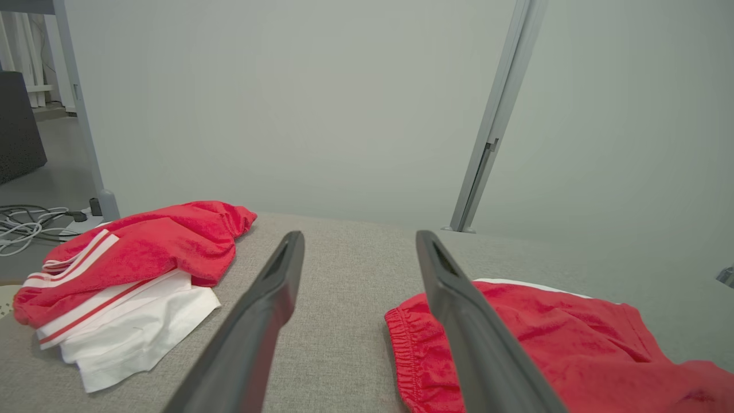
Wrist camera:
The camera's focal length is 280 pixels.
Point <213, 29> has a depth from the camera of 59.1 centimeters.
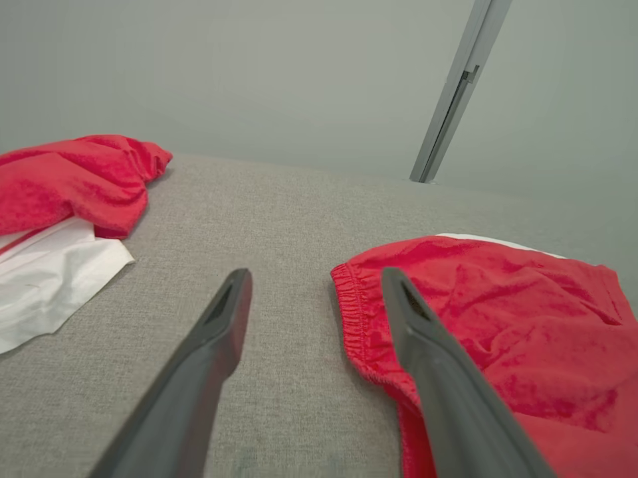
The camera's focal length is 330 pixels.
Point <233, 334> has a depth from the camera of 8.6 centimeters.
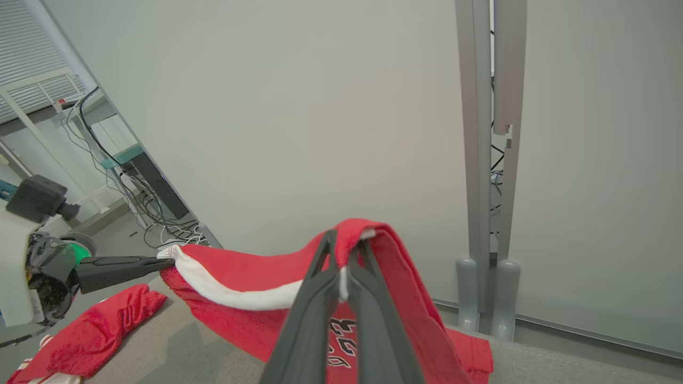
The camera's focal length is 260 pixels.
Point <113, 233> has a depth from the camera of 187.6 centimeters.
